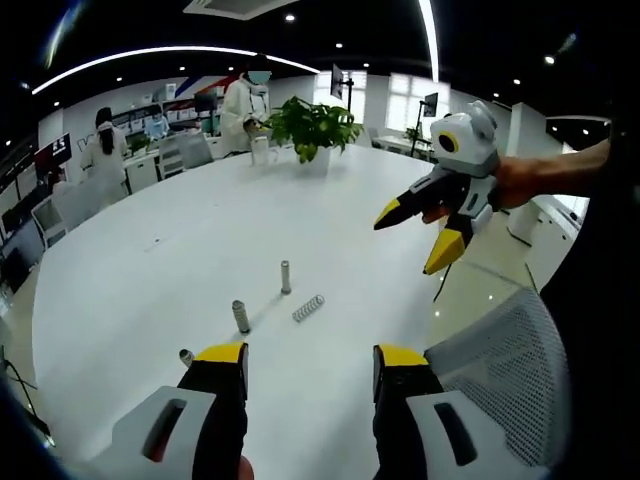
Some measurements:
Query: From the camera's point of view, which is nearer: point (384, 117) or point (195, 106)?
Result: point (195, 106)
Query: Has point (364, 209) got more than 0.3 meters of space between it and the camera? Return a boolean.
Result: True
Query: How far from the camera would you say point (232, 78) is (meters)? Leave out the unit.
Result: 4.17
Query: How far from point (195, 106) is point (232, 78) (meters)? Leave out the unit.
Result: 2.63
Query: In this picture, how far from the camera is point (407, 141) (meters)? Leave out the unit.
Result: 3.40
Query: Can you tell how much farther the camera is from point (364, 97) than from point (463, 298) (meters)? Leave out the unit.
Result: 3.05
